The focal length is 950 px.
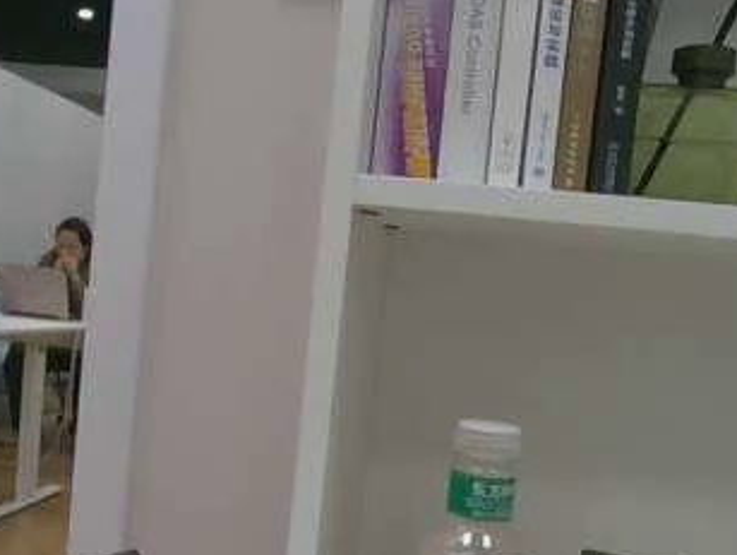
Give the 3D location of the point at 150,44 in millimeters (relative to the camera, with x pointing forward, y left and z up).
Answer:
(826, 191, 201)

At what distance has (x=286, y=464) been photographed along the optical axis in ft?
2.698

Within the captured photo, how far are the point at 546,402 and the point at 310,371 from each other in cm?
28.8

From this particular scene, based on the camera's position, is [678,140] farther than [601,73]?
Yes

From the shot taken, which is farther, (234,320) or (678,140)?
(234,320)

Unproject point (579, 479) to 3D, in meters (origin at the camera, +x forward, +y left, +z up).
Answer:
(0.777, -0.173, -0.167)

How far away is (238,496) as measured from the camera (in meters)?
0.827

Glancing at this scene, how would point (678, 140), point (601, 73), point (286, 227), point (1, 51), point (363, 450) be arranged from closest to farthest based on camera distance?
point (601, 73) < point (678, 140) < point (363, 450) < point (286, 227) < point (1, 51)

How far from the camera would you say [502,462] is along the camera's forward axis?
568mm

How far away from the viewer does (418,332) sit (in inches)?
31.25

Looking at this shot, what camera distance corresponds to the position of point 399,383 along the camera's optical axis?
79.5 centimetres

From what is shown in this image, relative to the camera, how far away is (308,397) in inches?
22.05

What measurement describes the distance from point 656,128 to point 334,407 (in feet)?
0.954

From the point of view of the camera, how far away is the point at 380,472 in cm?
79.6

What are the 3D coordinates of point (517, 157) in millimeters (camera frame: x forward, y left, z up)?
(604, -92, 74)

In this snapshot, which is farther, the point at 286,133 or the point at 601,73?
the point at 286,133

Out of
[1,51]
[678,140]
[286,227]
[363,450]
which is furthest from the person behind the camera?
[1,51]

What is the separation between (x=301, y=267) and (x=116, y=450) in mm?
233

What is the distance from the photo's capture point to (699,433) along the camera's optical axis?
0.767 meters

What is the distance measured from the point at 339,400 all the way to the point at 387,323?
21.2 cm

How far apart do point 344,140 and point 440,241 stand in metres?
0.246

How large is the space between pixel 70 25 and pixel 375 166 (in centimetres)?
615.6

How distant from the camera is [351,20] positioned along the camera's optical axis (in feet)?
1.840
